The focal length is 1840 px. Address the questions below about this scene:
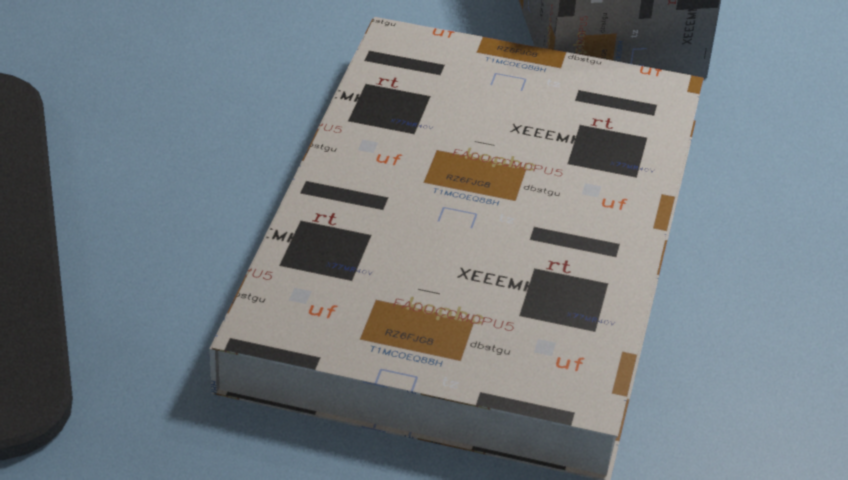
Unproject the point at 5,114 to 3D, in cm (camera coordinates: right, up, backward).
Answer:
(-17.5, 5.3, -77.0)

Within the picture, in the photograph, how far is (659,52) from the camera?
812 mm

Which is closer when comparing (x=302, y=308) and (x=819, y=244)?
(x=302, y=308)

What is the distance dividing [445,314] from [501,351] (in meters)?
0.027

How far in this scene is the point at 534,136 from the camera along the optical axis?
0.752 meters

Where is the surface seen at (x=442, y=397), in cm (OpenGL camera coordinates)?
(0.6, -5.5, -63.9)

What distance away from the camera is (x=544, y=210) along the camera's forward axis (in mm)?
717

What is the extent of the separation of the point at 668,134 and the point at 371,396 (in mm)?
188

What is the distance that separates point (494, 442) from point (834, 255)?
18.0cm

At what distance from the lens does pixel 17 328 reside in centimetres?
67.5

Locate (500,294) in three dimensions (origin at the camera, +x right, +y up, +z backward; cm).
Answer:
(2.8, -2.0, -68.0)

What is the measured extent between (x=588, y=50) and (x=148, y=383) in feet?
0.843

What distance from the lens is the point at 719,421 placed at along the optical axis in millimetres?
670

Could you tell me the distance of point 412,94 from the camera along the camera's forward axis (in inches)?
30.28

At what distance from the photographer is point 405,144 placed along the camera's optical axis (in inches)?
29.29

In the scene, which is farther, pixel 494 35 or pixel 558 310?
pixel 494 35

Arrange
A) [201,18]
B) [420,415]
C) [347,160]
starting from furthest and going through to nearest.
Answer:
[201,18] → [347,160] → [420,415]

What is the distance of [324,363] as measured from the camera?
64.9cm

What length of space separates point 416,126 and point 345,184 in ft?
0.156

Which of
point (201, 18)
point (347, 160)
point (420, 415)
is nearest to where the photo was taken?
point (420, 415)

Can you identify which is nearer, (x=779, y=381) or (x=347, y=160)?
(x=779, y=381)

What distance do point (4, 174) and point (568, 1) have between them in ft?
0.811

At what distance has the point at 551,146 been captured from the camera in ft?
2.452
